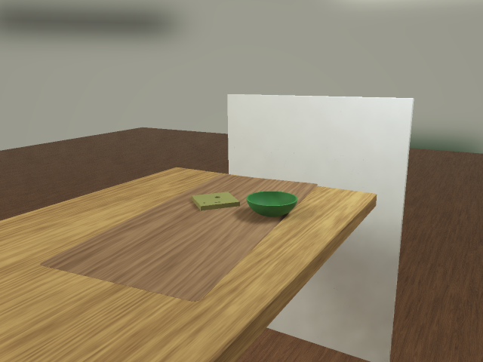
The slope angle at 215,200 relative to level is 2 deg.
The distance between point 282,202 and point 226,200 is 11.0 cm.
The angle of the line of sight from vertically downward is 75 deg.
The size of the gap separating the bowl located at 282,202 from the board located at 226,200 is 3.2 cm.
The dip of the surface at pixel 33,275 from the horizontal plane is 0 deg.
